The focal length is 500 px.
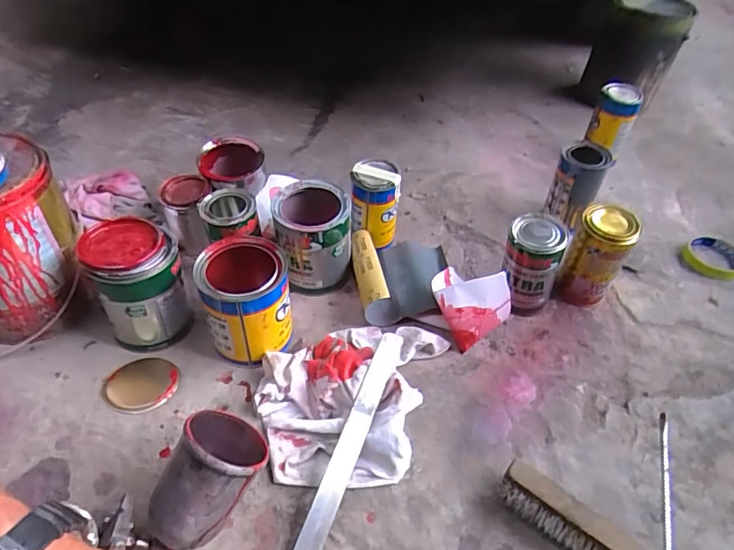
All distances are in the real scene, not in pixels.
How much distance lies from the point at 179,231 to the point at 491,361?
0.468 metres

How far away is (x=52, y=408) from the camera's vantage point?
56.3 centimetres

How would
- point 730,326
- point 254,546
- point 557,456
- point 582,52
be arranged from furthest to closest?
1. point 582,52
2. point 730,326
3. point 557,456
4. point 254,546

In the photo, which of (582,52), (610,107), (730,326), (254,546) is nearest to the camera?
(254,546)

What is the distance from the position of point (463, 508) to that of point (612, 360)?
0.287m

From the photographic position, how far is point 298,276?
69.3cm

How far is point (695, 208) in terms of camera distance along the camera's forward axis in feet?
2.820

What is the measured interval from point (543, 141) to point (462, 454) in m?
0.692

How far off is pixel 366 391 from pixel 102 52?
3.456 feet

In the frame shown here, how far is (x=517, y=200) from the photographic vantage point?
874 mm

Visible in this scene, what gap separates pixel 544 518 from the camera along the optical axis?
0.489 m

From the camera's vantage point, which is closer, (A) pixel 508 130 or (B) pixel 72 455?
(B) pixel 72 455

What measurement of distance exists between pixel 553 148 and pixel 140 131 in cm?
78.4

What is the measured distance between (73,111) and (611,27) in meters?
1.074

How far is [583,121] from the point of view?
1.035 meters

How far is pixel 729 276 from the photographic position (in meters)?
0.737

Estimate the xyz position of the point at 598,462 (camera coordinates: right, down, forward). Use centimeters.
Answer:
(25.4, 20.6, 55.2)

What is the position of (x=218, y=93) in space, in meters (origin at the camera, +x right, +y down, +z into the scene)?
(-0.309, -0.378, 1.048)

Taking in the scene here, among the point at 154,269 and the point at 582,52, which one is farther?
the point at 582,52

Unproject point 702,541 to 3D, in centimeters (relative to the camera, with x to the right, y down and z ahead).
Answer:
(33.4, 26.6, 50.1)

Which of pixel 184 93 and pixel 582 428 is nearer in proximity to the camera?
pixel 582 428

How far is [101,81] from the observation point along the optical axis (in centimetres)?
97.3

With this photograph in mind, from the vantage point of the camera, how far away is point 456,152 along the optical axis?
948 mm
